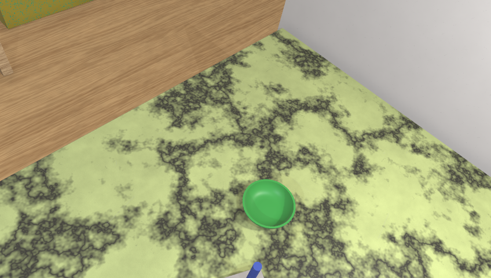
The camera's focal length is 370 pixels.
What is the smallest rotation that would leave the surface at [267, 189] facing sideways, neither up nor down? approx. 46 deg
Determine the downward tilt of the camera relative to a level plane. approx. 52 deg
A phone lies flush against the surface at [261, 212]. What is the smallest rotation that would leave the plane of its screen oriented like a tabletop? approx. 0 deg
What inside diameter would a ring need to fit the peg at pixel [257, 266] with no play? approx. 1 centimetre
